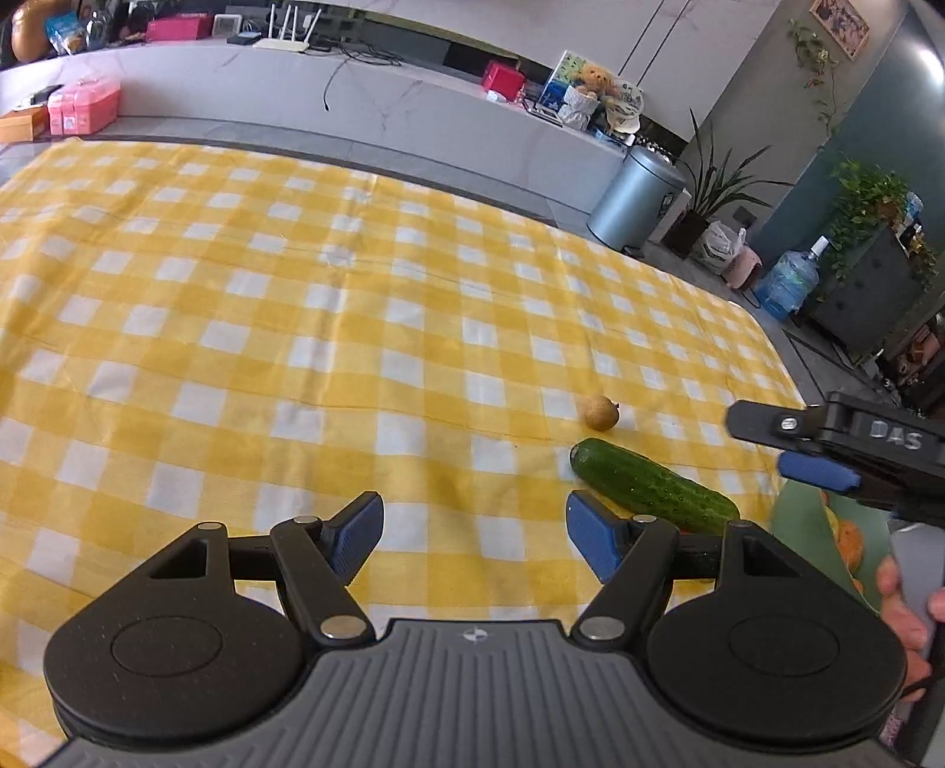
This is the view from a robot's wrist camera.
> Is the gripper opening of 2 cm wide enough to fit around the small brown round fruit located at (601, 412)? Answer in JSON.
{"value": false}
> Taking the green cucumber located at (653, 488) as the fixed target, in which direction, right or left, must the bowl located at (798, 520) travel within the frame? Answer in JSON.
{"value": "left"}
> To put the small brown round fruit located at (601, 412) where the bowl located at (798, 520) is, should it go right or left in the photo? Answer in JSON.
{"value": "right"}
